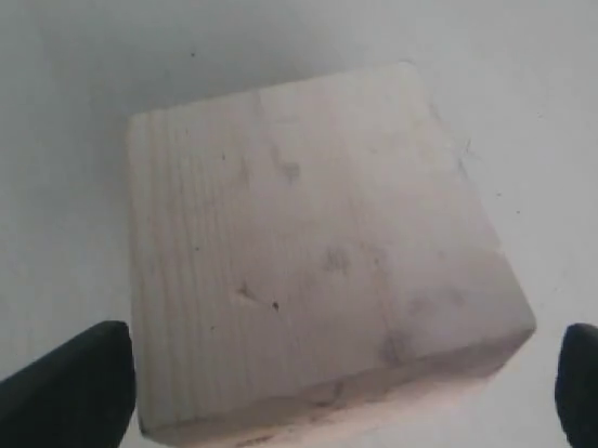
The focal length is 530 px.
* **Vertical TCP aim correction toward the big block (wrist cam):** Up
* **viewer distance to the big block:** 11.7 cm
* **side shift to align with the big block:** Left 0.6 cm
